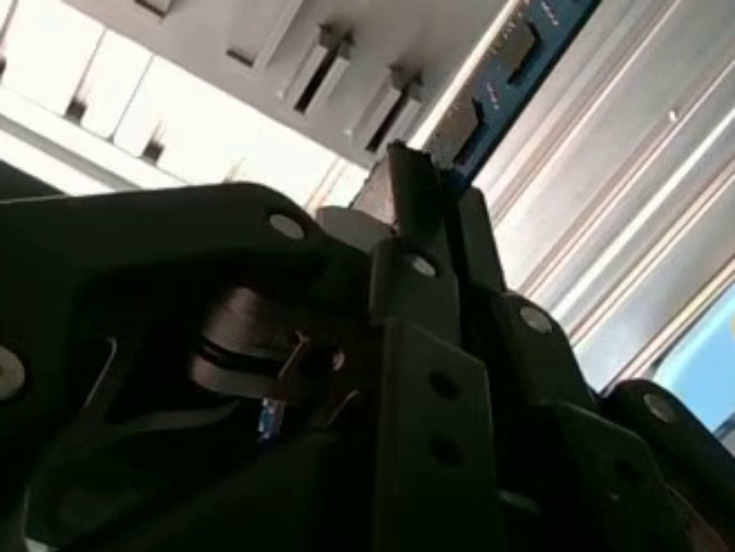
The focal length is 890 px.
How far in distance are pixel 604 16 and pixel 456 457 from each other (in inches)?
13.30

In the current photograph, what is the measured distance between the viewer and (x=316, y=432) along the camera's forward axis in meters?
0.091

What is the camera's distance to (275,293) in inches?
4.45

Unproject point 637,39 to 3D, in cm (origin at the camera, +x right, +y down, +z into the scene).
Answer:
(11.9, -10.4, 39.0)

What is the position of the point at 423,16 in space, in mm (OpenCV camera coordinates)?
(24, -112, 381)

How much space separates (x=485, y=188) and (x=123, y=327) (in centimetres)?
34.3

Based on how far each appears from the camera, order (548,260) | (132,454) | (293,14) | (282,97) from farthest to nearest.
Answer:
(548,260)
(282,97)
(293,14)
(132,454)

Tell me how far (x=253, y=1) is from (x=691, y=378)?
27.9cm

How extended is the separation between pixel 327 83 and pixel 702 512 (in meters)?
0.293

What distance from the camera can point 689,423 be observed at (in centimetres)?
12.5

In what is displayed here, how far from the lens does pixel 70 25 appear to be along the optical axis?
392 mm

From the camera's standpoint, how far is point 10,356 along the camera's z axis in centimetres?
7.8

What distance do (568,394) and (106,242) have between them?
62mm

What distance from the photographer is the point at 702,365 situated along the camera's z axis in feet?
1.450

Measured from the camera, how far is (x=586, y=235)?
0.442 m

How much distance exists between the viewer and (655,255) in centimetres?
44.8

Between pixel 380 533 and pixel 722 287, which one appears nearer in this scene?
pixel 380 533

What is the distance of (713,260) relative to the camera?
44.8 centimetres

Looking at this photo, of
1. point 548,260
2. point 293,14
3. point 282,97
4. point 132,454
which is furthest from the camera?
point 548,260

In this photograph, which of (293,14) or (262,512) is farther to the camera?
(293,14)

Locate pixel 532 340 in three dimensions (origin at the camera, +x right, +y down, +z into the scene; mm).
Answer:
(23, 9, 126)

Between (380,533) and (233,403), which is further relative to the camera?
(233,403)

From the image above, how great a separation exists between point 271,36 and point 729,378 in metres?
0.279
